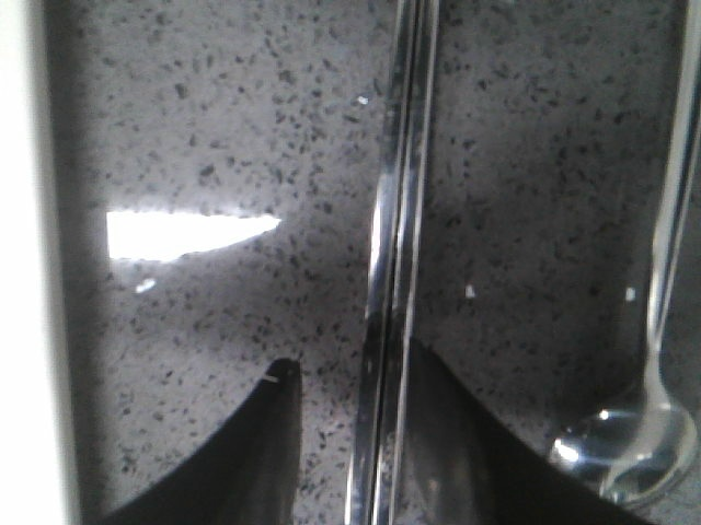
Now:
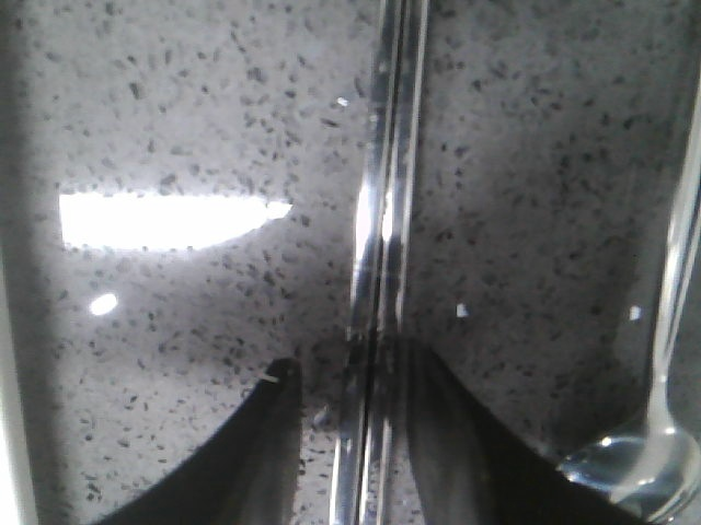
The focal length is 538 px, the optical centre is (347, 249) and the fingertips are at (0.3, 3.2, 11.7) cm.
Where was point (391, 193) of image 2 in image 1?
[406, 181]
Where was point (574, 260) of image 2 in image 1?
[573, 245]
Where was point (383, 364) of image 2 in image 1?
[398, 341]
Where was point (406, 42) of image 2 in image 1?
[419, 45]
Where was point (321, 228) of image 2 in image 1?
[342, 214]
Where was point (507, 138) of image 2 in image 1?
[510, 132]
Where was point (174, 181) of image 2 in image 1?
[212, 172]
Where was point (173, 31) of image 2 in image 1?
[215, 38]
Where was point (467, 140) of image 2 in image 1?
[473, 134]
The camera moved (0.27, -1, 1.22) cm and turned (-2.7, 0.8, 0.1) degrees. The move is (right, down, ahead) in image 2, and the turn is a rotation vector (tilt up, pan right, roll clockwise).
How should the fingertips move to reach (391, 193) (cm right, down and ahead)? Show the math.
In image 1: (406, 181)
Lens distortion: small
With the camera's turn undone = (406, 181) rotated by (2.7, -0.8, -0.1) degrees = (399, 155)
Disparity in y = 155 - 193 = -38 px
Pixels from centre = 155 - 249 = -94 px
Depth = (focal length * move down - pixels from centre * move ahead) / disparity = (538 * (-1) - (-94) * 1.22) / (-38) = (-538 - (-114.68)) / (-38) = -423.32 / (-38) = 11.1 cm
Right of the camera = (x - centre x) * depth / focal length = (391 - 347) * 11.1 / 538 = 0.9 cm
Down from the camera = (y - centre y) * depth / focal length = (193 - 249) * 11.1 / 538 = -1.2 cm
From the fingertips = (right, down, depth) - fingertips = (0.9, -1.2, 11.1) - (0.3, 3.2, 11.7) = (0.6, -4.4, -0.6) cm
Would the fingertips close on that exact spot? no
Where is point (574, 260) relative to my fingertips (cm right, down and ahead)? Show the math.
In image 1: (573, 245)
Lens distortion: small
With the camera's turn undone = (573, 245) rotated by (2.7, -0.8, -0.1) degrees = (565, 219)
Disparity in y = 219 - 260 = -41 px
Pixels from centre = 219 - 249 = -30 px
Depth = (focal length * move down - pixels from centre * move ahead) / disparity = (538 * (-1) - (-30) * 1.22) / (-41) = (-538 - (-36.6)) / (-41) = -501.4 / (-41) = 12.2 cm
Right of the camera = (x - centre x) * depth / focal length = (574 - 347) * 12.2 / 538 = 5.1 cm
Down from the camera = (y - centre y) * depth / focal length = (260 - 249) * 12.2 / 538 = 0.2 cm
From the fingertips = (right, down, depth) - fingertips = (5.1, 0.2, 12.2) - (0.3, 3.2, 11.7) = (4.8, -3.0, 0.5) cm
Would the fingertips close on that exact spot? no
